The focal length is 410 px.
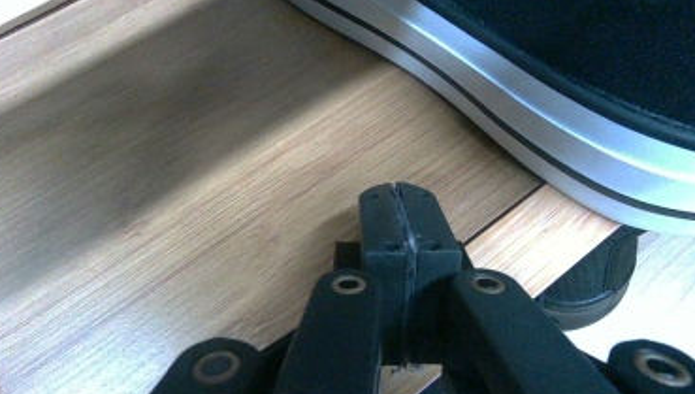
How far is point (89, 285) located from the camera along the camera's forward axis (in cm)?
12.5

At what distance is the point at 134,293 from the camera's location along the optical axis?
0.122 metres

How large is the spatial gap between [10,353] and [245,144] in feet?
0.301

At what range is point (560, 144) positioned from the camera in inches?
4.48

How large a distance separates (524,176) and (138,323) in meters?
0.122

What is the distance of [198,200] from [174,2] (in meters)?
0.100

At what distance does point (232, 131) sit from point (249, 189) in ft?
0.083

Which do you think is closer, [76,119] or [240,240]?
[240,240]

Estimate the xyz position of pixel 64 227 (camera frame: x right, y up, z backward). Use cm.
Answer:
(-9.3, -1.0, -13.6)

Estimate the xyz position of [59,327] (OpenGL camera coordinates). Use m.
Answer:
(-0.084, -0.038, -0.120)

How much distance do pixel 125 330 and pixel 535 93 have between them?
0.134 m

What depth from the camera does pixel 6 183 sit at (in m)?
0.147

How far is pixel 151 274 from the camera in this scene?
12.4 cm

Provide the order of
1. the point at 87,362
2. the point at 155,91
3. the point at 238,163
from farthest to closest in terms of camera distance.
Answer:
the point at 155,91
the point at 238,163
the point at 87,362

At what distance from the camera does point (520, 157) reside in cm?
12.7

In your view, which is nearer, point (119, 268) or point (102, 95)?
point (119, 268)

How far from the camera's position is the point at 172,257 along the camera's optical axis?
0.126m

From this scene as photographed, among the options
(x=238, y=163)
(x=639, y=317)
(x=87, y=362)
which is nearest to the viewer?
(x=87, y=362)

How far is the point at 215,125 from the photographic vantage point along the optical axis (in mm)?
146

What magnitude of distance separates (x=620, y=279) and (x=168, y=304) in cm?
24.1

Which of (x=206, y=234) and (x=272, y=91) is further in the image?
(x=272, y=91)

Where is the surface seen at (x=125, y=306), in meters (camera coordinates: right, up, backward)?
(-0.065, -0.032, -0.120)

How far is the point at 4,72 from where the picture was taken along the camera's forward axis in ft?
0.575
